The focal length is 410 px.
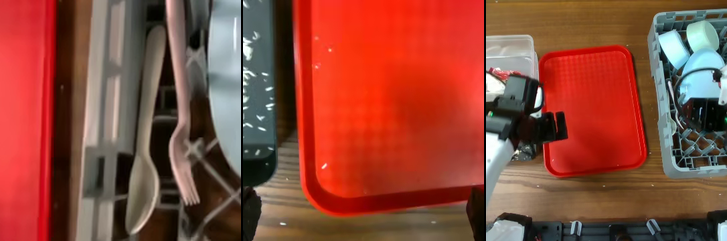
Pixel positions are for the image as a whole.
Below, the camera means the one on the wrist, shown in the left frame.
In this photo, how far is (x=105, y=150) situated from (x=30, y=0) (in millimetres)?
190

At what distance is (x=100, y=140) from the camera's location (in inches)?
9.45

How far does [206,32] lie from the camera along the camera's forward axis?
0.31 m

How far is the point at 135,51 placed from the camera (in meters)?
0.30

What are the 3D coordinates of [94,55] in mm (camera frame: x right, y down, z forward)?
(-15, -38, 241)

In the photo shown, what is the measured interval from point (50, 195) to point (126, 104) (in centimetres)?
10.7

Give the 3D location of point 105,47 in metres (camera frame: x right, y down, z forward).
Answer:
(-0.009, -0.043, 0.242)

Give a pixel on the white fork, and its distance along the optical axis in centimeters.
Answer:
(181, 82), 30.4 centimeters

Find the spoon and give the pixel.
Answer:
(144, 168)

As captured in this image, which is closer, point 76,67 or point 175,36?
point 175,36

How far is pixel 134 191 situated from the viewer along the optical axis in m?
0.28

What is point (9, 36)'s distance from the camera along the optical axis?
369 millimetres

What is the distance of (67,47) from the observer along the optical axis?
354 millimetres

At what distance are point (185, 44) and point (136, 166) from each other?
9.9 centimetres

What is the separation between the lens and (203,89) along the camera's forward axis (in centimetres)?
30.7

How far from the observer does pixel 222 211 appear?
29.6 cm

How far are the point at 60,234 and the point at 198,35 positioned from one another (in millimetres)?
193

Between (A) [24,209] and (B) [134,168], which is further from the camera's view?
(A) [24,209]

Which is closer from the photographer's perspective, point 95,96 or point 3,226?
point 95,96
